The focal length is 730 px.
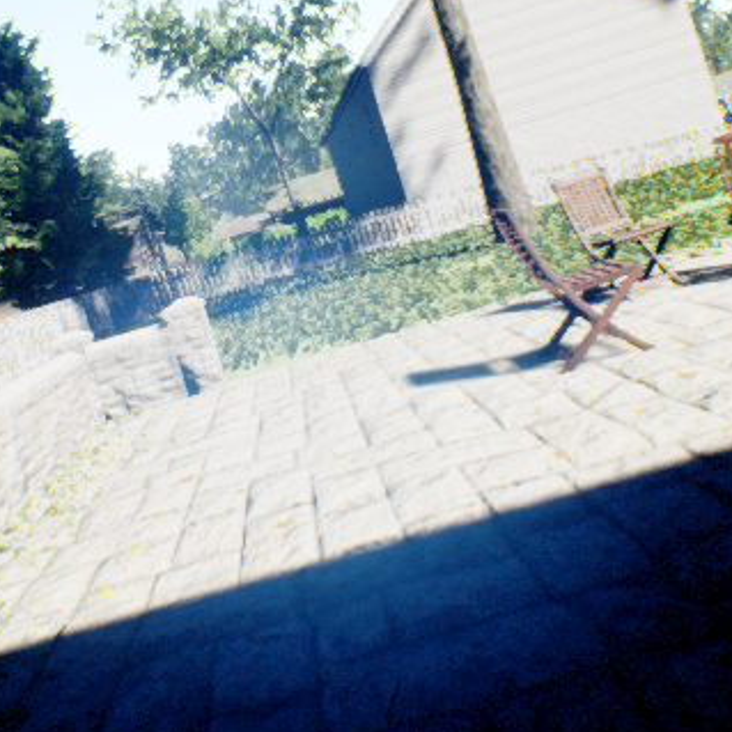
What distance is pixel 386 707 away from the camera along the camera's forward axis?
240cm

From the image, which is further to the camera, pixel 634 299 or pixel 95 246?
pixel 95 246

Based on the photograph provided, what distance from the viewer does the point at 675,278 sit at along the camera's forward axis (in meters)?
6.85

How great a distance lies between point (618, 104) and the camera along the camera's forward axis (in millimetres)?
24064

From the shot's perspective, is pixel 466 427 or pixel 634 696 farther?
pixel 466 427

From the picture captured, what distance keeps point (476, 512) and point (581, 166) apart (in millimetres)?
21054

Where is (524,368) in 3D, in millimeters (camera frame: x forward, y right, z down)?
(5556, 1083, -29)

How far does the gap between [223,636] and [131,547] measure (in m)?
1.35

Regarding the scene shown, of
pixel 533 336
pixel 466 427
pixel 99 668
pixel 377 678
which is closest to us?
pixel 377 678

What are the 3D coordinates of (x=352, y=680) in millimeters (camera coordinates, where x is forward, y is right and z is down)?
(2561, -68, 964)

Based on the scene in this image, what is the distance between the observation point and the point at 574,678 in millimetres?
2351

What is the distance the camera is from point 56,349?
7.71m

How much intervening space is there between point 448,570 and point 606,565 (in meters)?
0.56

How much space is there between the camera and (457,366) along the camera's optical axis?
6.13 m

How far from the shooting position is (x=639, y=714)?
2.17m

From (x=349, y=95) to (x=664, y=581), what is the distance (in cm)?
2695

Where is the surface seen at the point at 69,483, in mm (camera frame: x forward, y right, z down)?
(5806, -2366, 924)

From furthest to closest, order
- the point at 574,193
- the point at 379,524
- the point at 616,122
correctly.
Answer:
the point at 616,122, the point at 574,193, the point at 379,524

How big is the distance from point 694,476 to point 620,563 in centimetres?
70

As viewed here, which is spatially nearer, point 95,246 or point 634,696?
point 634,696

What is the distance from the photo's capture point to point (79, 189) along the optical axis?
86.8 feet

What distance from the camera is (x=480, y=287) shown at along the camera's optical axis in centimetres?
1018

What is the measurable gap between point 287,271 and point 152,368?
49.5 feet
